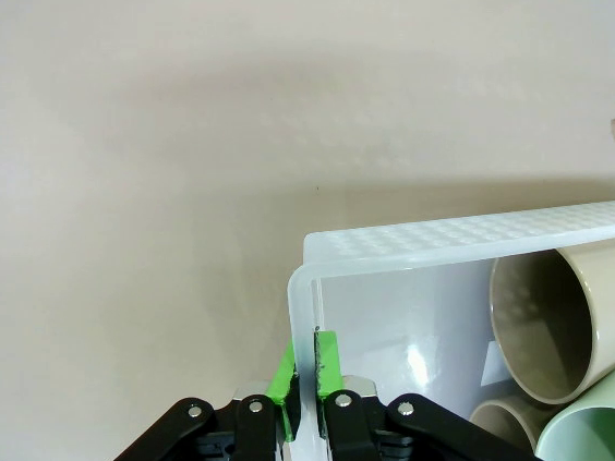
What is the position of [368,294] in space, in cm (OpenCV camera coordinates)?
(3.4, 3.6, 21.8)

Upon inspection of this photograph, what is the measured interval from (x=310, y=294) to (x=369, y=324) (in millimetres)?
111

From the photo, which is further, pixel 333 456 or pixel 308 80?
pixel 308 80

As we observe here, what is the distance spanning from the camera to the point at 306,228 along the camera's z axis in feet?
0.704

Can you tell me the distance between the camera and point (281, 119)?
199 millimetres

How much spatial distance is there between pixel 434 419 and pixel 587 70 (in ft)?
0.742

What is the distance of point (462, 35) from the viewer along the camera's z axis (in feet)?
0.606

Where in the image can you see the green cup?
(600, 449)

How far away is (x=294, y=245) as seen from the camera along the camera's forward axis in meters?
0.217

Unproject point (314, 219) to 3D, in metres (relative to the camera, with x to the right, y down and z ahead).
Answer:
(0.004, -0.006, 0.213)

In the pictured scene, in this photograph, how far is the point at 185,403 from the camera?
9.7 cm

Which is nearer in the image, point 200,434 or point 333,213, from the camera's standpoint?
point 200,434

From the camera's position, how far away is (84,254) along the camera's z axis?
0.219 m

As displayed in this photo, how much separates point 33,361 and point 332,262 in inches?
10.65

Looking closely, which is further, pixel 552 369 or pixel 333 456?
pixel 552 369

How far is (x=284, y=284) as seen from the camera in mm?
223

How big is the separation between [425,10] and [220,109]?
12.2cm

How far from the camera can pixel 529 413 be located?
0.184m
